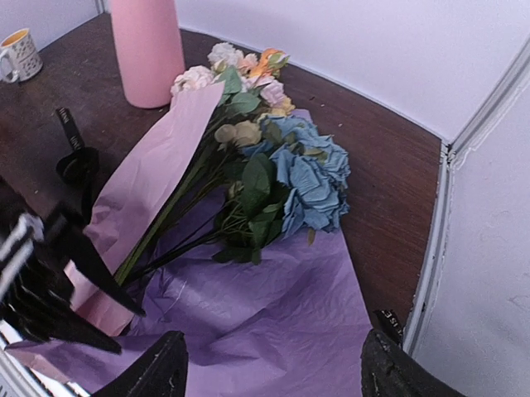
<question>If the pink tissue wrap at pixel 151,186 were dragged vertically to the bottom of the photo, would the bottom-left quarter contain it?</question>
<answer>yes</answer>
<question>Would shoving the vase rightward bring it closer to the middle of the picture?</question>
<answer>yes</answer>
